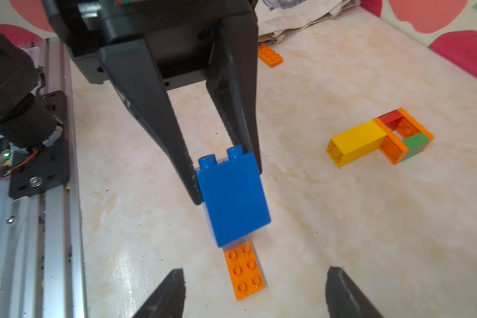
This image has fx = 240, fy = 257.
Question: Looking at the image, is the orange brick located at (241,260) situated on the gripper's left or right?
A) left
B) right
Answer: A)

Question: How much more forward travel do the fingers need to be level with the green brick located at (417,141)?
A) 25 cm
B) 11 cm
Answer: A)

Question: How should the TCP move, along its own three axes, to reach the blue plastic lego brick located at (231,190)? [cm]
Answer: Left by 1 cm; up by 2 cm; forward by 4 cm.

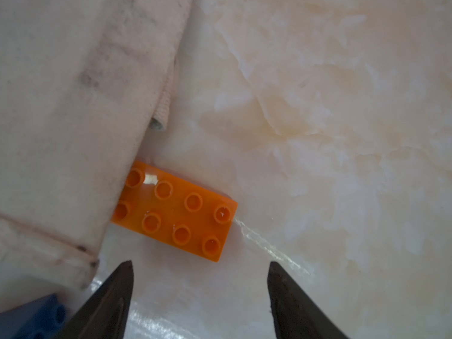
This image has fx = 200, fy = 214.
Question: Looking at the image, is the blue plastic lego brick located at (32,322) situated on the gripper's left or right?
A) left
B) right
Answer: A)

